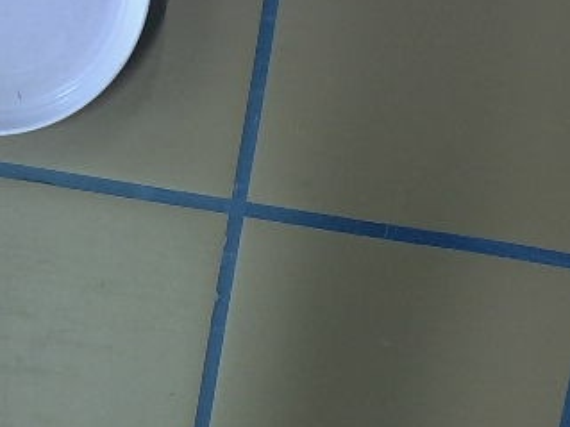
Prompt: What's the z-distance of the spot at (322, 356) from the camera?
1. 546 mm 2. 1106 mm 3. 2240 mm 4. 269 mm
Response: 1.

Prompt: Not the pixel distance, the real one: how far is the spot at (95, 90) from the spot at (542, 120)?
1. 284 mm 2. 135 mm 3. 196 mm 4. 93 mm
Response: 1.

Prompt: distance from camera to the spot at (256, 133)?
1. 535 mm 2. 1078 mm
Response: 1.

Prompt: Give me the range from the camera to the spot at (86, 313).
1. 1073 mm 2. 540 mm
Response: 2.

Prompt: Distance from the spot at (172, 336) to the spot at (86, 313)?
1. 27 mm 2. 12 mm 3. 58 mm
Response: 3.

Prompt: Is the spot at (95, 90) in excess of 1000 mm from the lens?
1. Yes 2. No
Response: 2.

